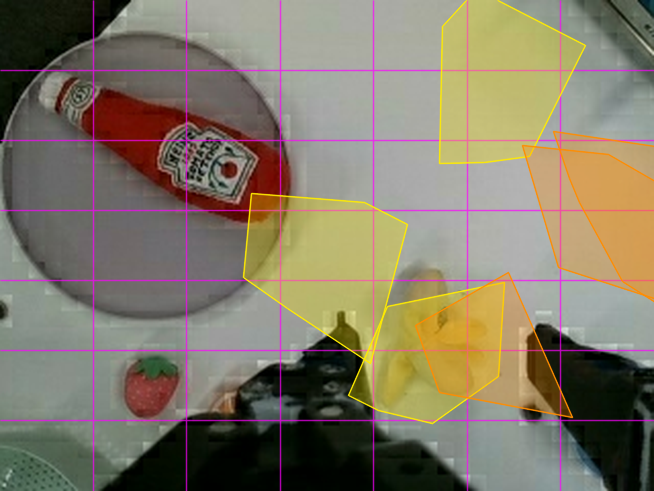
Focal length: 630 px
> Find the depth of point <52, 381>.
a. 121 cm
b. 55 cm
b.
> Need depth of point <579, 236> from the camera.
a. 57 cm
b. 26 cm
a.
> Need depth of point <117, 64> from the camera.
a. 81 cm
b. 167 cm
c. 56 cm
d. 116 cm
c.
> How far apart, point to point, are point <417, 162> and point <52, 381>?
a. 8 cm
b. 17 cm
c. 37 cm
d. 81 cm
c.
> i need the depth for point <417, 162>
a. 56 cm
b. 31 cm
a.
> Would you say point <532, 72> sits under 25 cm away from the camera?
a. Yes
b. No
b.
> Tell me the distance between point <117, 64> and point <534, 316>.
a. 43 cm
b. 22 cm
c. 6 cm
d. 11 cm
a.
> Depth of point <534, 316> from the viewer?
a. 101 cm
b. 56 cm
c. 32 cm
b.
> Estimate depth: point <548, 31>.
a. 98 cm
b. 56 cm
b.
